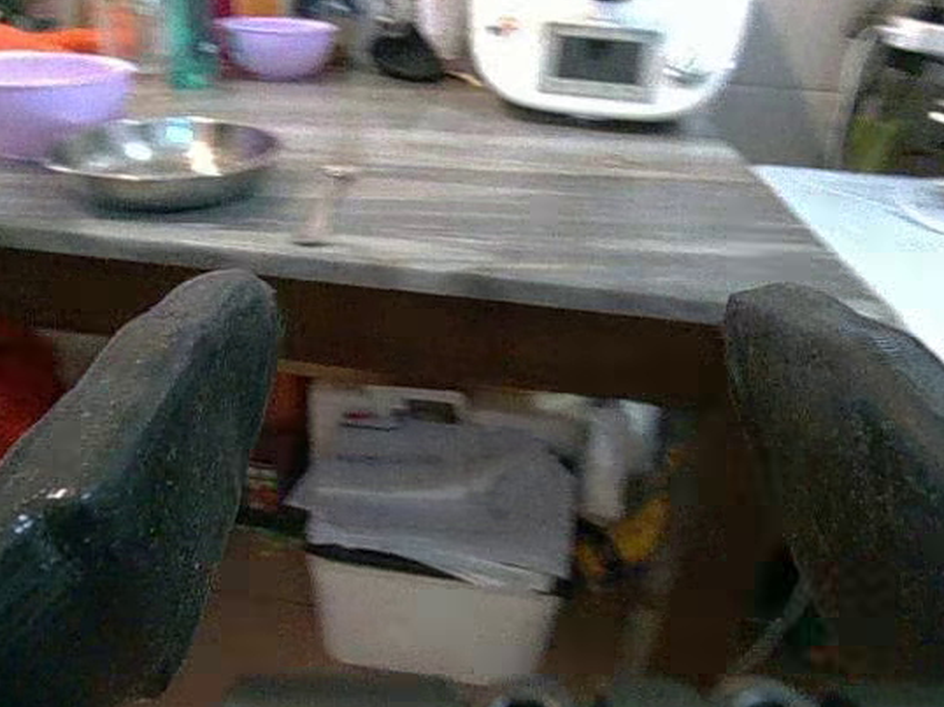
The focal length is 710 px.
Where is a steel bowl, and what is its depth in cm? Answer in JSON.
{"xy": [127, 160], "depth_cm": 51.3}
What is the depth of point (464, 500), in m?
0.862
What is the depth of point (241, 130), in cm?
53.0
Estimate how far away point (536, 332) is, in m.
0.413
